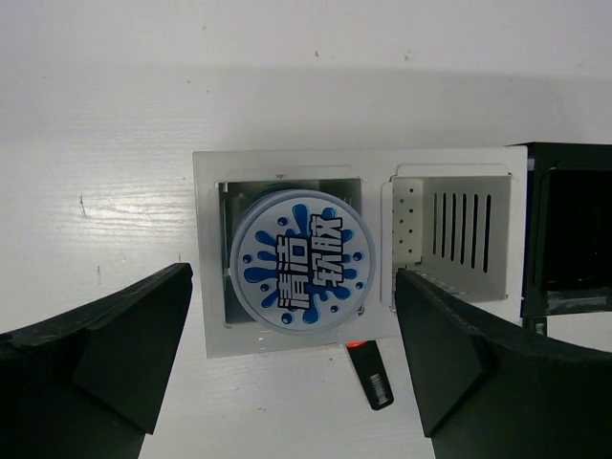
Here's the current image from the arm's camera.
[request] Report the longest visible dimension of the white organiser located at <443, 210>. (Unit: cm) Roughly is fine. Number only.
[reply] 18
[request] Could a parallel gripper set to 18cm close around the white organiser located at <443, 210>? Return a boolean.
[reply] true
